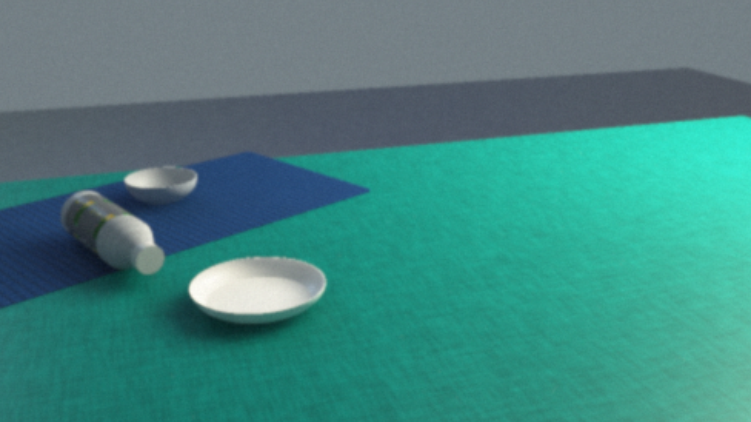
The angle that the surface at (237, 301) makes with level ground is 0°.
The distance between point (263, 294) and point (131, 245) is 5.8 inches.
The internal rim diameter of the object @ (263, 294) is 5.0 inches.
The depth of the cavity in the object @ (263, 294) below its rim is 0.6 inches.
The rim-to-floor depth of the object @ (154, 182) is 1.0 inches.
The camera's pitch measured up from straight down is 70°.
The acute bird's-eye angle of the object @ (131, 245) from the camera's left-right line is 51°.
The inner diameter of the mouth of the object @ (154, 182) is 3.5 inches.
